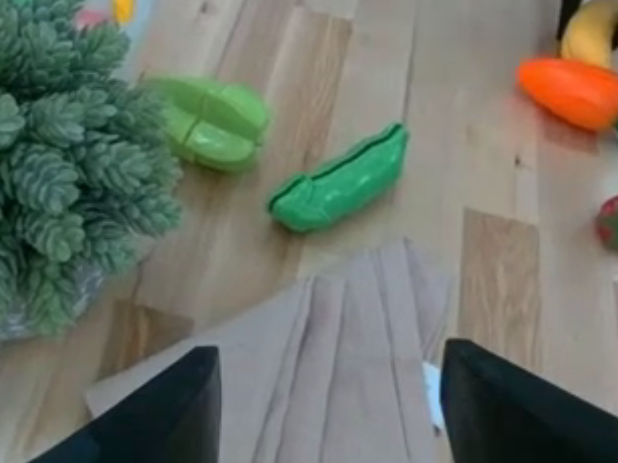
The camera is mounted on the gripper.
Query: In this picture, how far from the camera is the spot at x=81, y=127 in cm?
Result: about 21.8 centimetres
Query: Where along the depth axis is the spot at x=252, y=411, counting from the camera in cm?
Result: about 26.6 centimetres
Query: Along the viewing direction, how far away is the spot at x=365, y=131 in cm?
Result: about 41.4 centimetres
Query: Compute the depth of the spot at x=508, y=25 in camera coordinates. Answer in cm.
Result: about 51.0 centimetres
